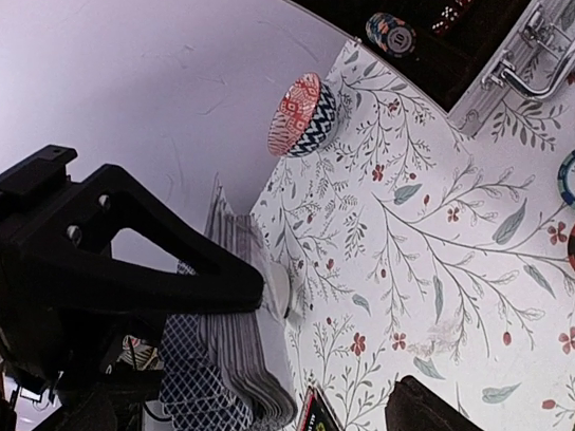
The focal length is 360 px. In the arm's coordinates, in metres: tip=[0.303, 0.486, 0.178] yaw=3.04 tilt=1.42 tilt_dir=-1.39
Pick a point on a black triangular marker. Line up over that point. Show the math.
Black triangular marker: at (320, 429)
Where the gripper would land: (268, 405)
Gap right in the image ≈ -0.166 m (measured parallel to the ground, though from here the point appears right of the landing spot)
Gap up in the image ≈ 0.039 m (measured parallel to the ground, though from here the point appears below the landing spot)
Image right, in the arm's axes = (cos(yaw), sin(yaw)) = (cos(3.04), sin(3.04)) = (-0.995, 0.101)
Image up, in the arm's axes = (-sin(yaw), cos(yaw)) = (-0.101, -0.995)
Move = gap right * image right + gap up * image up = -0.166 * (-0.995, 0.101) + 0.039 * (-0.101, -0.995) = (0.161, -0.056) m
Target = tip + move = (0.303, 0.486) + (0.161, -0.056) = (0.464, 0.430) m
Length of the move = sqrt(0.161^2 + (-0.056)^2) = 0.170 m
Lined up before the move (within 0.02 m)? 0.170 >= 0.02, so no
